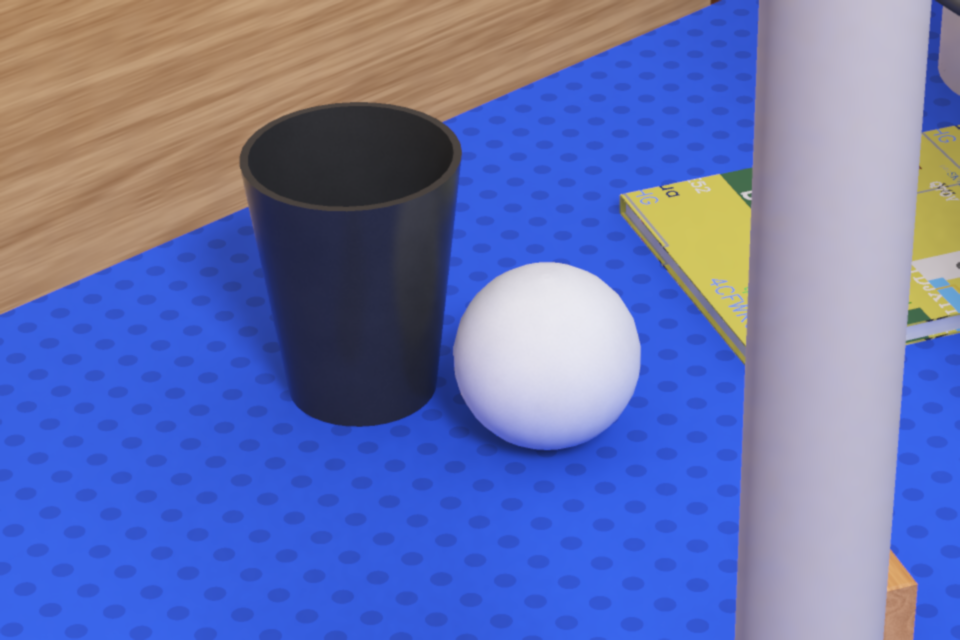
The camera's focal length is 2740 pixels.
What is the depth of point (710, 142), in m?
1.175
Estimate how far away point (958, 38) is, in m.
1.195
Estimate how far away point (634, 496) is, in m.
0.962
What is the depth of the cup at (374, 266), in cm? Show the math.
Real size ~ 11.7 cm
Opposite edges: (339, 103), (406, 416)
Apparent size = sqrt((406 - 339)**2 + (416 - 103)**2) = 320 px
Depth = focal length * real size / apparent size = 2740 * 11.7 / 320 = 100.2 cm
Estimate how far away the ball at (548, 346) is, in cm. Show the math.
Real size ~ 6.5 cm
Opposite edges: (524, 446), (569, 266)
Apparent size = sqrt((569 - 524)**2 + (446 - 266)**2) = 186 px
Depth = focal length * real size / apparent size = 2740 * 6.5 / 186 = 95.8 cm
